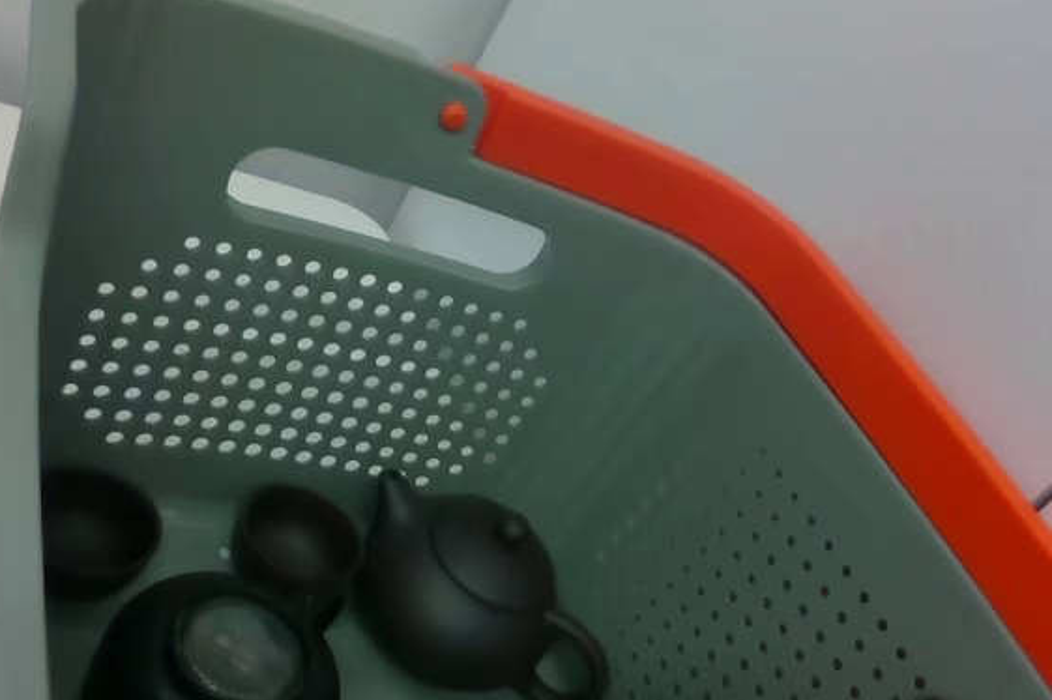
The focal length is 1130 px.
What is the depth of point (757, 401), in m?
0.39
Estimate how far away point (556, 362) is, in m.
0.41
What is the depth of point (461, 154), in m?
0.35
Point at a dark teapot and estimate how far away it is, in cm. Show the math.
Location: (459, 581)
Edge pixels: (471, 689), (509, 510)
Apparent size = sqrt((509 - 471)**2 + (689 - 510)**2) = 183 px
Real size ~ 6.6 cm
Distance from the camera = focal length * real size / apparent size = 1130 * 6.6 / 183 = 40.8 cm
